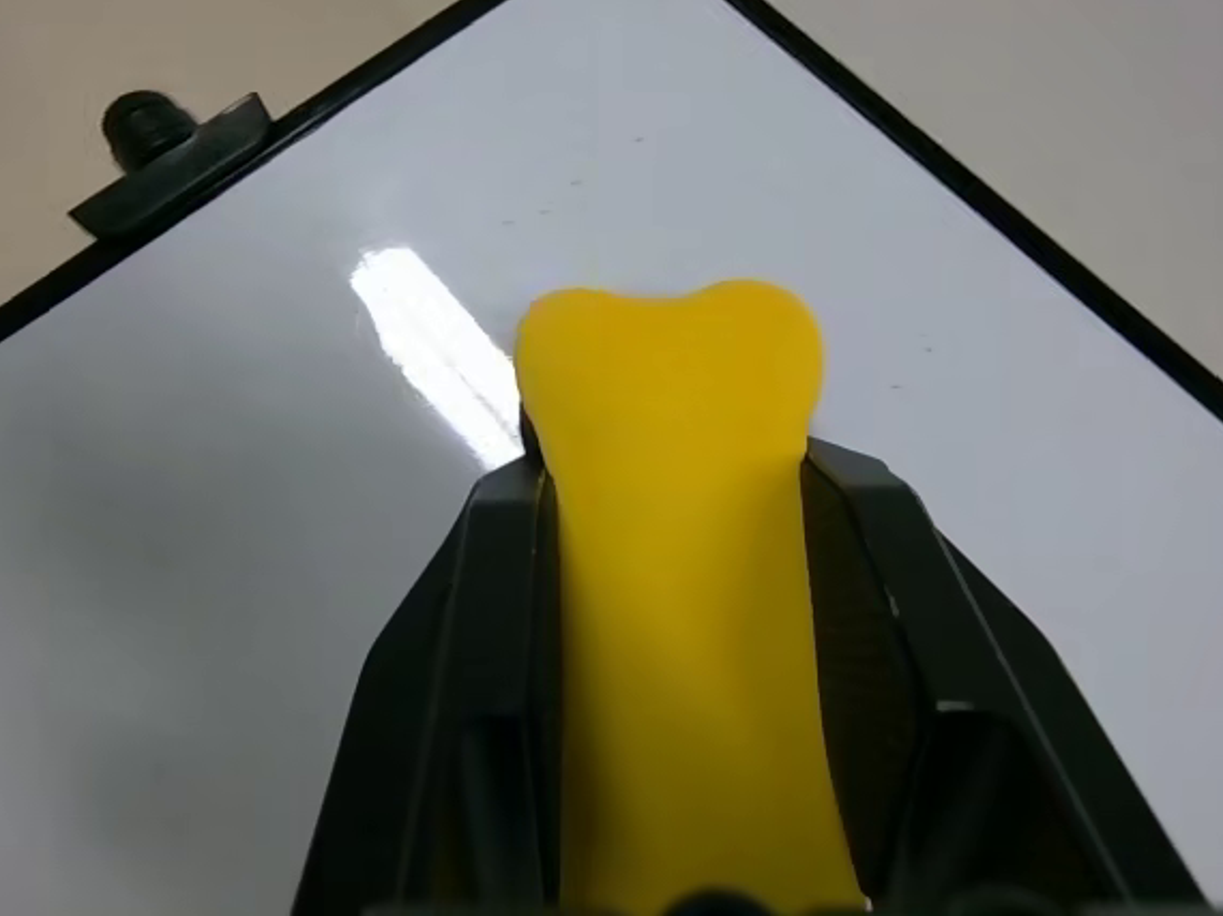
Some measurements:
<question>Which lies at a shorter distance from the camera: the small black knob or the eraser?</question>
<answer>the eraser</answer>
<question>I want to know how far the eraser is from the small black knob.</question>
<answer>4.0 in</answer>
<question>Give your best guess for how wide the small black knob is.</question>
<answer>0.4 in</answer>
